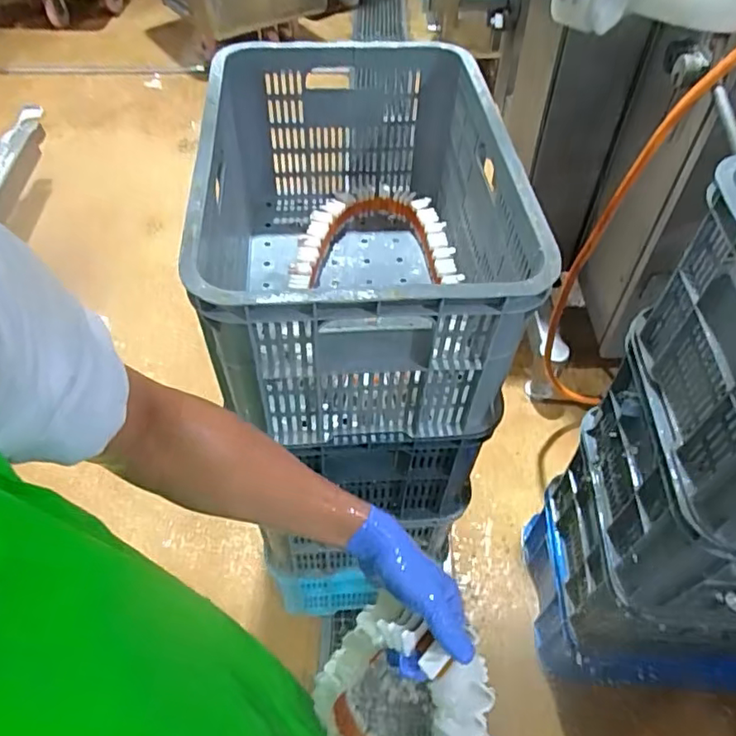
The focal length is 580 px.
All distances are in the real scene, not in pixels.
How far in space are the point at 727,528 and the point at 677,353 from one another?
0.22 metres

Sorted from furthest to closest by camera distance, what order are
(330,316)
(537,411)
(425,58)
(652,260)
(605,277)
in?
(537,411), (605,277), (652,260), (425,58), (330,316)

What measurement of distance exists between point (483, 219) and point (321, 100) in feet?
1.11

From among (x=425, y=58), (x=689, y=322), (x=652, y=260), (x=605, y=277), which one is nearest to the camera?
(x=689, y=322)

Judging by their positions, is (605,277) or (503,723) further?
(605,277)

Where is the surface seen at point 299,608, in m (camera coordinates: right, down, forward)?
(-0.161, 0.566, 1.361)

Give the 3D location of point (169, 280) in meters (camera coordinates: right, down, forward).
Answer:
(-0.730, -0.320, 2.120)

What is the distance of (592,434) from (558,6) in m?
0.69

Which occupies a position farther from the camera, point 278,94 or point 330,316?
point 278,94

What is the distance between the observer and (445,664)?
1.591ft

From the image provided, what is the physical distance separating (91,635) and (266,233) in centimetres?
75.8

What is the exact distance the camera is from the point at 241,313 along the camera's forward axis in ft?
1.71

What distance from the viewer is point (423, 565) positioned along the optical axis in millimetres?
503

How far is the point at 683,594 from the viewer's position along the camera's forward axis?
0.78 m

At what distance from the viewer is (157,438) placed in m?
0.41

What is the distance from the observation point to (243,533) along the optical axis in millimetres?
1442

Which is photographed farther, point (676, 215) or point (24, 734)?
point (676, 215)

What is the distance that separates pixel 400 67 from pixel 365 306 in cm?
52.0

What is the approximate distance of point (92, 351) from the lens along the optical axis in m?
0.32

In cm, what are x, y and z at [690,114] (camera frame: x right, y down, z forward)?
(59.1, -46.4, 105.6)

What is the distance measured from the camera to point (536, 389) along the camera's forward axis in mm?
1734

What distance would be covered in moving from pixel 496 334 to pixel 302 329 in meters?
0.20

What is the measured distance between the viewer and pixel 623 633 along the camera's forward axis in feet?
3.48
